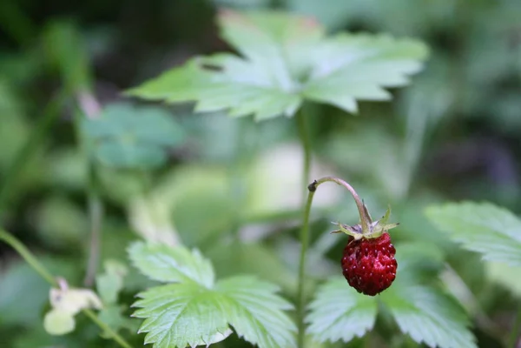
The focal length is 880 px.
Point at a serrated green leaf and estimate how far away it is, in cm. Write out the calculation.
Pixel: (287, 68)
Opposite edges: (131, 91), (425, 55)
Span in pixels = √((425 - 131)² + (91 - 55)²) = 296 px
Real span ≈ 7.1 cm
Distance from the camera = focal length · real span / span in pixels = 880 · 7.1 / 296 = 21.1 cm
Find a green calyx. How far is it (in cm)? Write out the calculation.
Pixel: (370, 226)
Opposite edges: (331, 232), (398, 224)
Span in pixels = √((398 - 331)² + (232 - 224)²) = 67 px
Real span ≈ 1.2 cm
Distance from the camera = focal length · real span / span in pixels = 880 · 1.2 / 67 = 15.8 cm
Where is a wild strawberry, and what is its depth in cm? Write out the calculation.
Pixel: (366, 247)
Opposite edges: (341, 179), (381, 291)
Span in pixels = √((381 - 341)² + (291 - 179)²) = 119 px
Real span ≈ 2.1 cm
Distance from the camera = focal length · real span / span in pixels = 880 · 2.1 / 119 = 15.5 cm
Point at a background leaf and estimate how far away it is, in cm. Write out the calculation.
Pixel: (133, 136)
Opposite edges: (83, 131), (184, 137)
Span in pixels = √((184 - 83)² + (137 - 131)²) = 101 px
Real span ≈ 2.8 cm
Distance from the camera = focal length · real span / span in pixels = 880 · 2.8 / 101 = 24.4 cm
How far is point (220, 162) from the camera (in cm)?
31.8
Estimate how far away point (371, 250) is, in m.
0.159
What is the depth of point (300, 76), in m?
0.210
